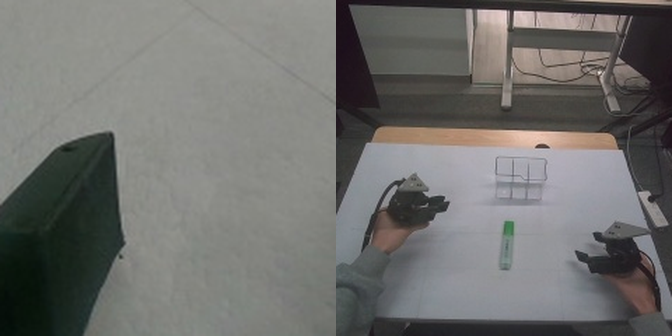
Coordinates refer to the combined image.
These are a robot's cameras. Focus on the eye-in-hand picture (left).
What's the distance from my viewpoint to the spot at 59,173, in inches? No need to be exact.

Its depth is about 3 inches.

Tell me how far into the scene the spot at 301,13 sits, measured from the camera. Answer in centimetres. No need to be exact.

It's roughly 16 centimetres from the lens.

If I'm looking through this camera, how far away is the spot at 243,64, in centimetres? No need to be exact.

Looks like 15 centimetres.

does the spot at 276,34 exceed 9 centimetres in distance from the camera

yes

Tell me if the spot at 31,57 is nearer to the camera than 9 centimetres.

no

